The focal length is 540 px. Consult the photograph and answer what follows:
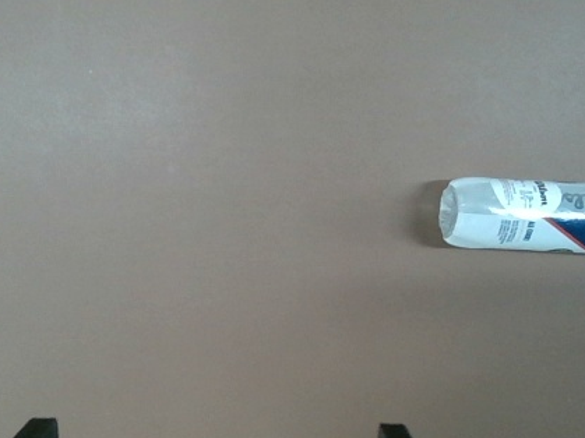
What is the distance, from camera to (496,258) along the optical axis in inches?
25.15

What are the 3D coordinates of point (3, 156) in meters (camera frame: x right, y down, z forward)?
(-0.331, -0.071, 0.600)

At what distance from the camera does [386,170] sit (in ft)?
2.04

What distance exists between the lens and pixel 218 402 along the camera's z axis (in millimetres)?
647

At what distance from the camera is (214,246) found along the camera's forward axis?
0.62m

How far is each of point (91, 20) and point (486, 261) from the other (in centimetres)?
51.9

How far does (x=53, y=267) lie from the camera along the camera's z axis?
61.8cm

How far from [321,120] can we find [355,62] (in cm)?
7.2

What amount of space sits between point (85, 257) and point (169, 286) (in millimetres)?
104

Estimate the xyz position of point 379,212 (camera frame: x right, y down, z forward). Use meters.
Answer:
(0.097, -0.006, 0.626)

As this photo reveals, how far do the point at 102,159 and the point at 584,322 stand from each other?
1.941 ft

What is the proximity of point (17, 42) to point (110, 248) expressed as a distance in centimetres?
25.0

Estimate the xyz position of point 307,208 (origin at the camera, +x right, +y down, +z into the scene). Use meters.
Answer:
(0.016, -0.011, 0.622)

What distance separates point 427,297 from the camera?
0.64m

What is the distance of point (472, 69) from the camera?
61.1cm

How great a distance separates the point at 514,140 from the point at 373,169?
0.16m

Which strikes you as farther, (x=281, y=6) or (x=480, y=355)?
(x=480, y=355)

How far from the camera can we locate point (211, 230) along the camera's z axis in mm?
621

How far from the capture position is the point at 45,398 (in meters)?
0.64
